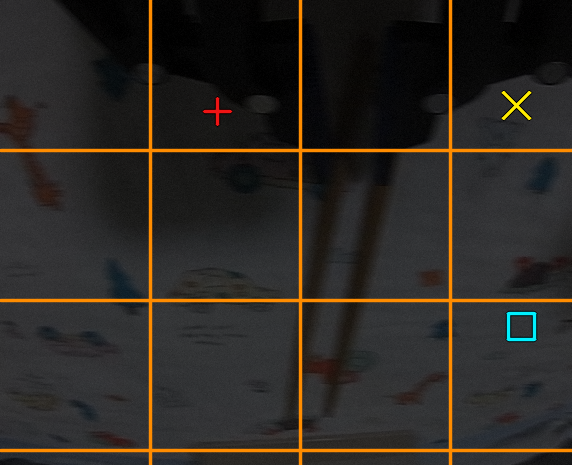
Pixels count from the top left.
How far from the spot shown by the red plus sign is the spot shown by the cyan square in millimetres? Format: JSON {"result_mm": 217}
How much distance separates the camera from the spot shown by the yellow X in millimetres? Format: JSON {"result_mm": 122}
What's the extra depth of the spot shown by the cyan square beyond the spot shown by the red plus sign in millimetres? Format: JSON {"result_mm": 75}
